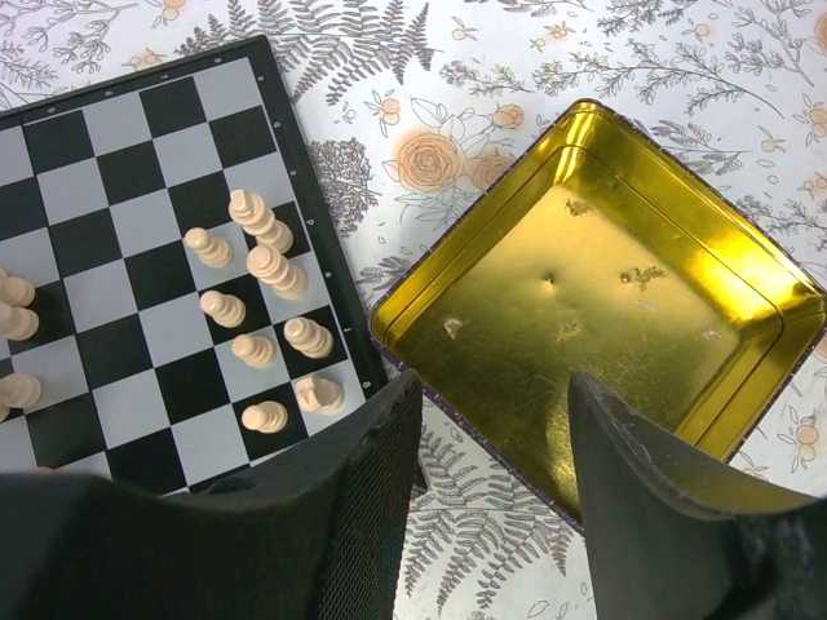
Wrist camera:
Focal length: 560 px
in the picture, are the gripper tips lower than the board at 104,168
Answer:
yes
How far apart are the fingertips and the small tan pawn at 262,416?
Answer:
~15.8 cm
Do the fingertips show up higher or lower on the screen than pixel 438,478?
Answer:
higher
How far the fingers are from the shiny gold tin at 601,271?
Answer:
~18.8 cm
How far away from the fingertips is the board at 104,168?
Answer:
~28.6 cm
